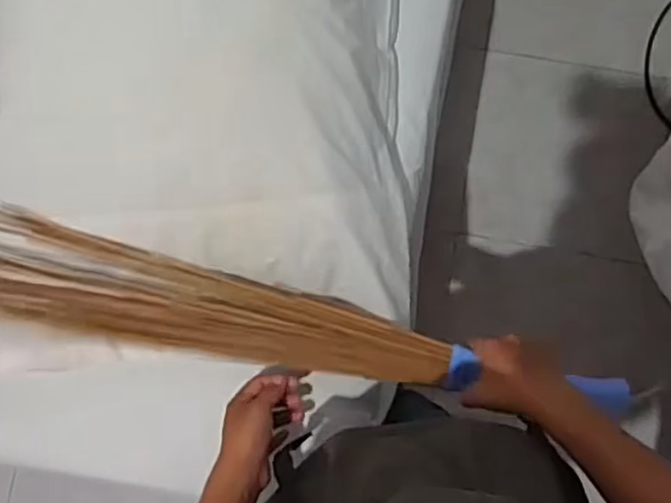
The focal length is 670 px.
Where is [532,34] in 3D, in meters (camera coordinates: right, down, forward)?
(0.416, -0.459, 1.438)

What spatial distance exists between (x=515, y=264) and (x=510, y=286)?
4.5 centimetres

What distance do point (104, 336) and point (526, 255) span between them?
944 millimetres

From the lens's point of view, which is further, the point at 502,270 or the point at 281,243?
the point at 502,270

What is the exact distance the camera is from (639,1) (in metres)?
1.445

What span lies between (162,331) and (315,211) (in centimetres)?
19.3

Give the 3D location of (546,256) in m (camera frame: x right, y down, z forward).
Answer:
(0.423, 0.009, 1.370)

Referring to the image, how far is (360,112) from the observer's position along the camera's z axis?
0.657m

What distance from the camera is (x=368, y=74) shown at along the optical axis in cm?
68.3

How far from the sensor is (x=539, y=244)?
4.519 feet

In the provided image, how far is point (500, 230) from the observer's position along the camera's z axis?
1.389m

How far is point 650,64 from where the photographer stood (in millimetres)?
1446

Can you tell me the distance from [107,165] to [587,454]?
0.482 m

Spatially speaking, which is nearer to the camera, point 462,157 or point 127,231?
point 127,231

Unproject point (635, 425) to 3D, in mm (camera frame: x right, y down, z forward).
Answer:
(599, 348, 1366)

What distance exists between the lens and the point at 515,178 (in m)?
1.411

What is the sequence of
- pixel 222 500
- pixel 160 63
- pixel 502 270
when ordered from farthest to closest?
pixel 502 270
pixel 160 63
pixel 222 500

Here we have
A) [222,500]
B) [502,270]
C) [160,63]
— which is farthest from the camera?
[502,270]

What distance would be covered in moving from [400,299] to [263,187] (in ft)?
0.595

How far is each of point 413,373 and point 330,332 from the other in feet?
0.297

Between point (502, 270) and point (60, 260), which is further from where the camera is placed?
point (502, 270)

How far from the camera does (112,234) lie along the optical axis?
63.9cm

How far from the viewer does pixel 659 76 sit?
1.442 meters
